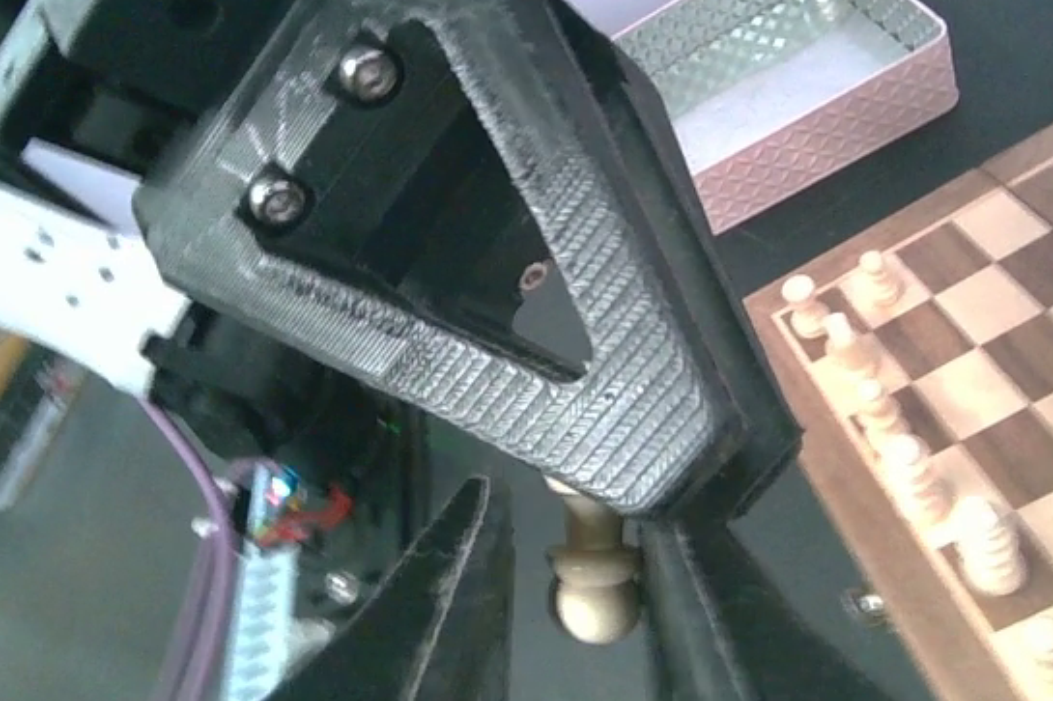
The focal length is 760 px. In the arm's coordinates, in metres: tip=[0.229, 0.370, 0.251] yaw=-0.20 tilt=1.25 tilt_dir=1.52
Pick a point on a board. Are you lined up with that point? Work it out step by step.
Board: pixel (1030, 340)
Where the gripper would land if it went straight down: (578, 514)
Gap right in the picture ≈ 0.102 m
Gap up in the picture ≈ 0.140 m
Picture right, in the arm's axes = (cos(yaw), sin(yaw)) = (cos(-0.20), sin(-0.20)) = (0.980, -0.199)
Picture up, in the arm's axes = (-sin(yaw), cos(yaw)) = (0.199, 0.980)
Move = gap right * picture right + gap up * picture up = 0.102 * (0.980, -0.199) + 0.140 * (0.199, 0.980) = (0.128, 0.117) m
New position = tip + move = (0.229, 0.370) + (0.128, 0.117) = (0.357, 0.487) m
Length of the move = sqrt(0.128^2 + 0.117^2) = 0.173 m
Lined up (within 0.02 m)? 0.173 >= 0.02, so no
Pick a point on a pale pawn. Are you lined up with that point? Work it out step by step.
Pale pawn: pixel (986, 539)
Where the gripper would land if it went straight down: (578, 514)
Gap right in the picture ≈ 0.057 m
Gap up in the picture ≈ 0.051 m (measured parallel to the ground, though from here the point appears below the landing spot)
Picture right, in the arm's axes = (cos(yaw), sin(yaw)) = (cos(-0.20), sin(-0.20)) = (0.980, -0.199)
Picture up, in the arm's axes = (-sin(yaw), cos(yaw)) = (0.199, 0.980)
Move = gap right * picture right + gap up * picture up = 0.057 * (0.980, -0.199) + 0.051 * (0.199, 0.980) = (0.066, 0.039) m
New position = tip + move = (0.229, 0.370) + (0.066, 0.039) = (0.295, 0.409) m
Length of the move = sqrt(0.066^2 + 0.039^2) = 0.077 m
Lined up (within 0.02 m)? 0.077 >= 0.02, so no
